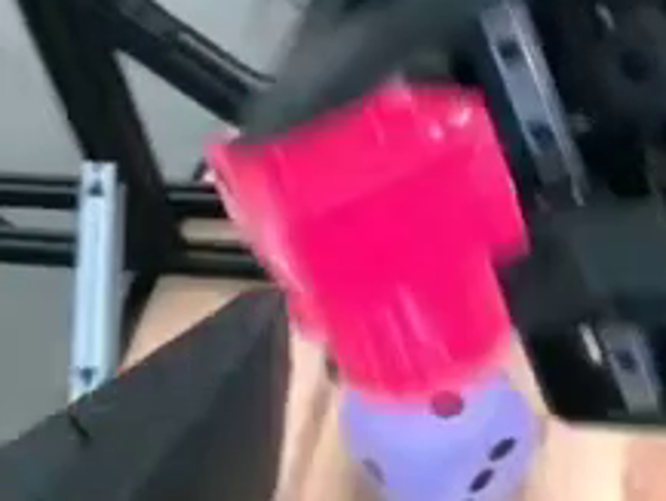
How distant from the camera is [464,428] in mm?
506

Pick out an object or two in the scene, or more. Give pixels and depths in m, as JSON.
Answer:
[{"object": "red brick", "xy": [372, 244], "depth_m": 0.138}]

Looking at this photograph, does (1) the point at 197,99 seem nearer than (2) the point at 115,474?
No

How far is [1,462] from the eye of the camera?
70mm

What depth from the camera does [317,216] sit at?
0.140 m

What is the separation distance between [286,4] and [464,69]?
7.203ft

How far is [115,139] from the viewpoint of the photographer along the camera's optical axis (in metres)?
0.625

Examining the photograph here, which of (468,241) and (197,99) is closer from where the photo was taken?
(468,241)

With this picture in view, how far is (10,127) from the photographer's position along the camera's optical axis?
2.300m

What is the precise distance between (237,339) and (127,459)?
2.4 centimetres

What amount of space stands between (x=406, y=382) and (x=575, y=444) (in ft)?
1.516

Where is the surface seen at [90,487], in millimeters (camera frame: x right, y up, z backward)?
(-15, -15, -66)

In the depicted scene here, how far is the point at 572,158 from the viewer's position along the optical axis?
224mm

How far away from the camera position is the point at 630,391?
0.797ft

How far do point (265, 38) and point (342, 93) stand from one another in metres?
2.153

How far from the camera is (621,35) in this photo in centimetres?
21.1

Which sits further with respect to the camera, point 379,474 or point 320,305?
point 379,474

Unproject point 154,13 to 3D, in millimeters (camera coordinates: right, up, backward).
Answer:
(-100, 134, -563)
